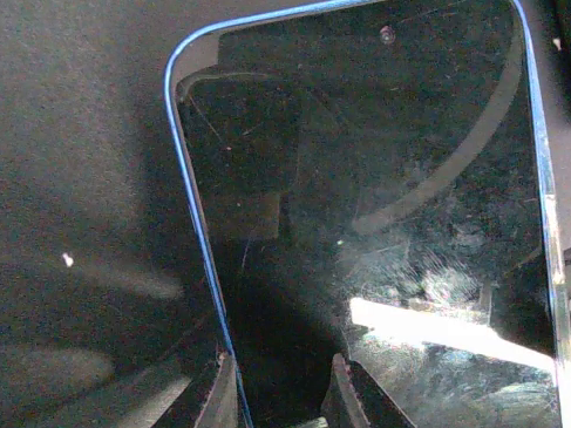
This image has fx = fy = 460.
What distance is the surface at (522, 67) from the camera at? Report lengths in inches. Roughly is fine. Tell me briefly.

Around 4 inches.

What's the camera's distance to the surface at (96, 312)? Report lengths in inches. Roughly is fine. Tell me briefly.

It's 4 inches away.

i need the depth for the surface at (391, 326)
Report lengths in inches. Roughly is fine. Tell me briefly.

4 inches, roughly.

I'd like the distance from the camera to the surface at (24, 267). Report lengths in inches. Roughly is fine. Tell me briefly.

The surface at (24, 267) sits about 3 inches away.

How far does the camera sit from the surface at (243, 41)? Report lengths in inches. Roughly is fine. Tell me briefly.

Roughly 3 inches from the viewpoint.

